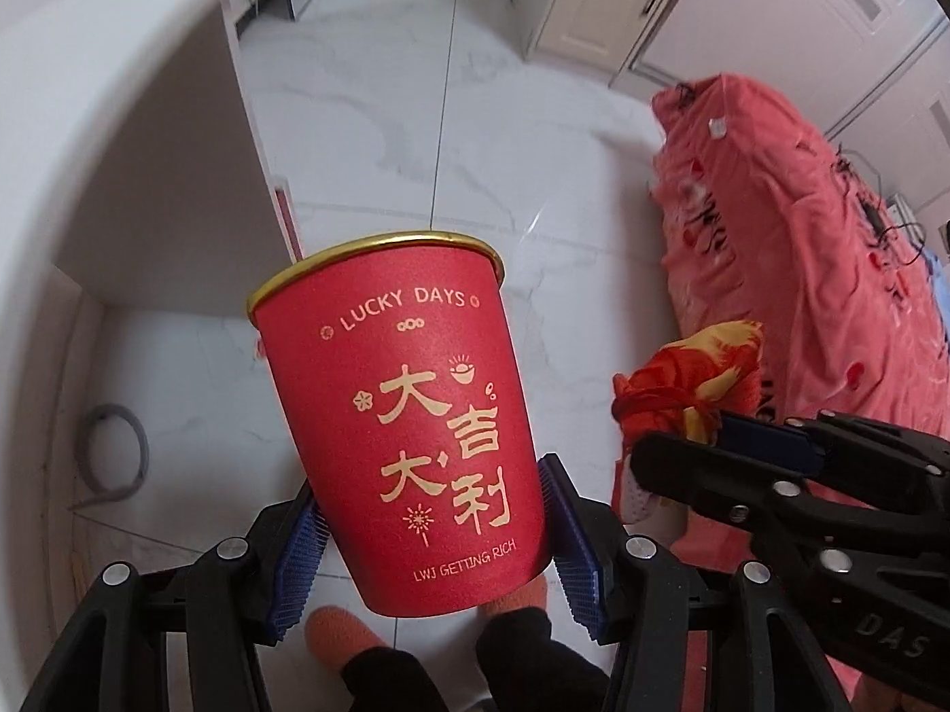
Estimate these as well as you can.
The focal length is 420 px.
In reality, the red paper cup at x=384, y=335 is 5.2 cm wide.
